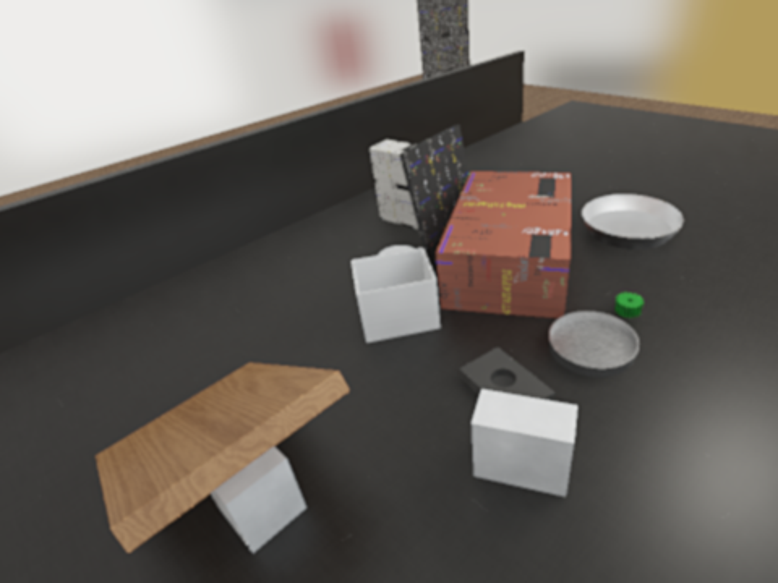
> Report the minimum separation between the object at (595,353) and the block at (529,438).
10 cm
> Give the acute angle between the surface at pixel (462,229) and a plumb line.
90 degrees
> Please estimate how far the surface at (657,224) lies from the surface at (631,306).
24 cm
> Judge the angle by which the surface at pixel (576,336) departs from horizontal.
0 degrees
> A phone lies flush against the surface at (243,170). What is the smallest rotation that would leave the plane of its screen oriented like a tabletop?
90 degrees
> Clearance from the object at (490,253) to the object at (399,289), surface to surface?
1 cm
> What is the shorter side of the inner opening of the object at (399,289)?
7 cm
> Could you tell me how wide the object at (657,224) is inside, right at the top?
14 cm
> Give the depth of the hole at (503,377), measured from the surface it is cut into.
1 cm
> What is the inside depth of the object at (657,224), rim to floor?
2 cm
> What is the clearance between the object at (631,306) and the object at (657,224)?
12 cm
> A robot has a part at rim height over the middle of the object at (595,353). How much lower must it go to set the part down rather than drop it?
1 cm
